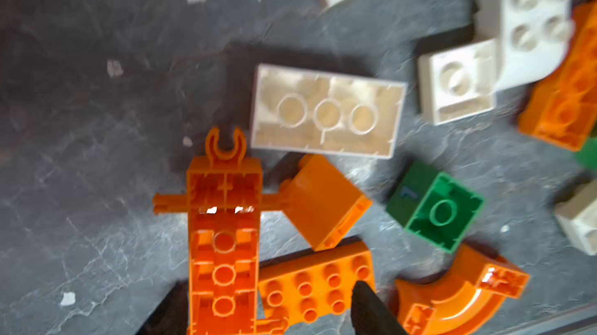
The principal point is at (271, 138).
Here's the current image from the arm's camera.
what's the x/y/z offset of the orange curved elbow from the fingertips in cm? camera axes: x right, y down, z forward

(11.0, 4.1, 6.7)

